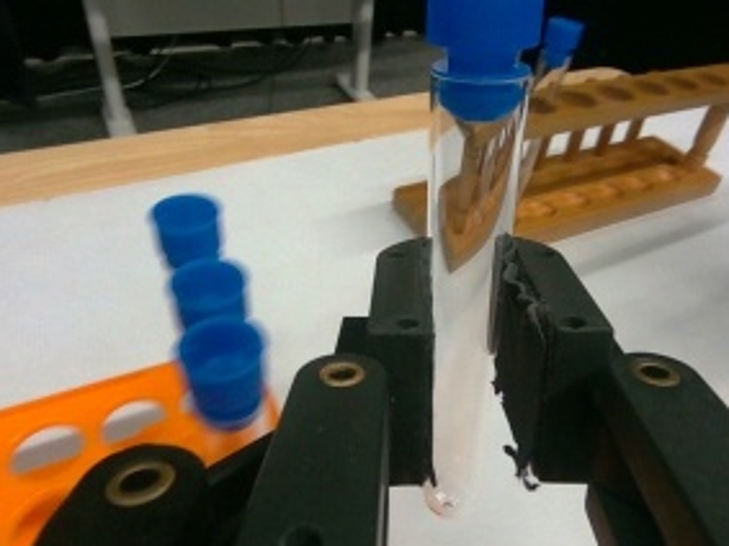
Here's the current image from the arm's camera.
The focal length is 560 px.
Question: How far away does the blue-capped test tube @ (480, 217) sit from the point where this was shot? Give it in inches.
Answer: 3.0 inches

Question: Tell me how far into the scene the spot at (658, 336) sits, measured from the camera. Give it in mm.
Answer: 280 millimeters

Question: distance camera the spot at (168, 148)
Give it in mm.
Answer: 426 millimeters

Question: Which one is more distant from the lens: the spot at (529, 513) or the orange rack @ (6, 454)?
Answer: The spot at (529, 513)

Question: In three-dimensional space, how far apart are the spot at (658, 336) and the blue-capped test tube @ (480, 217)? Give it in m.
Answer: 0.250 meters

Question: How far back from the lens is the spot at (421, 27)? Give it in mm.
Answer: 2437 millimeters

